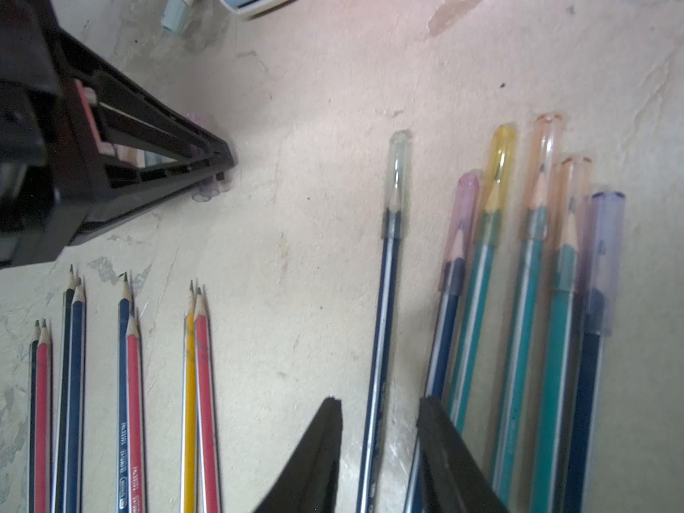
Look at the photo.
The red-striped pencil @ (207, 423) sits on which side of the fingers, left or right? From what I can see, left.
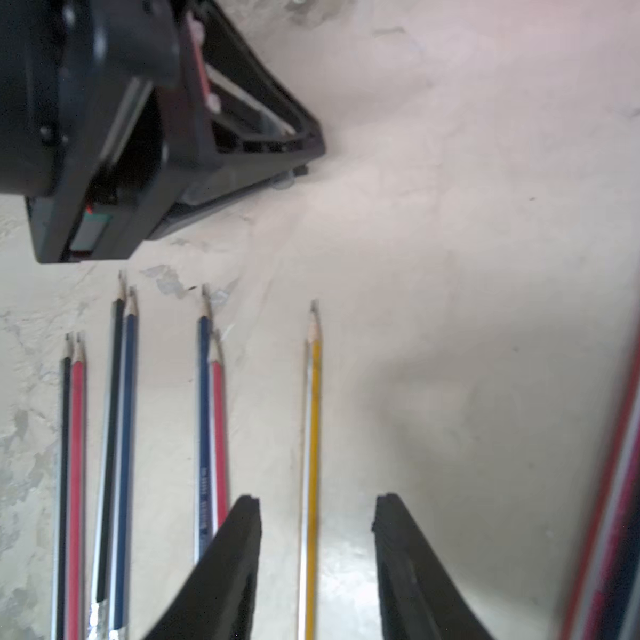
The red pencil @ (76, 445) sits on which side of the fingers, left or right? From what I can see, left.
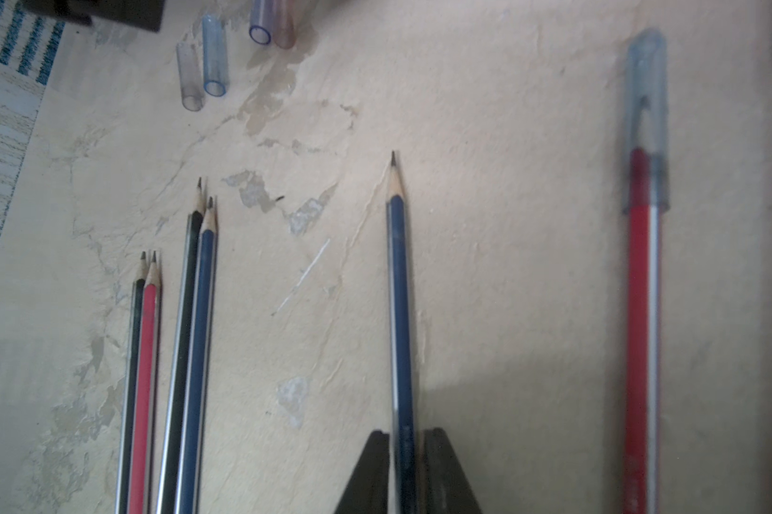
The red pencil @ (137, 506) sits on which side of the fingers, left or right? From what I can see, left.
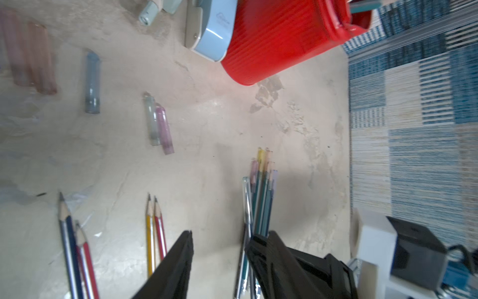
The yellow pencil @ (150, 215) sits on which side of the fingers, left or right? From what I can see, left.
